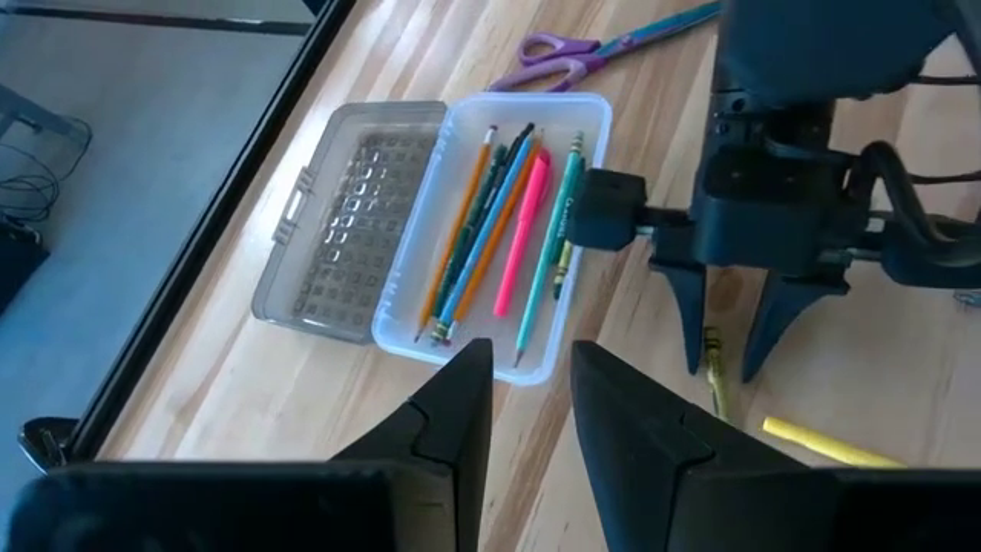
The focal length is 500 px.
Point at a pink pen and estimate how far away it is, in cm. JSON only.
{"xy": [537, 192], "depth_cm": 38.1}
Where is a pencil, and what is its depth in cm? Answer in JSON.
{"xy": [492, 131], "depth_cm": 41.8}
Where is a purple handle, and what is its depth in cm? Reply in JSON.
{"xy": [567, 46], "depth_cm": 42.2}
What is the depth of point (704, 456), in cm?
6.0
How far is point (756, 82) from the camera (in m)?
0.175
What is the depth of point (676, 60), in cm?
38.6
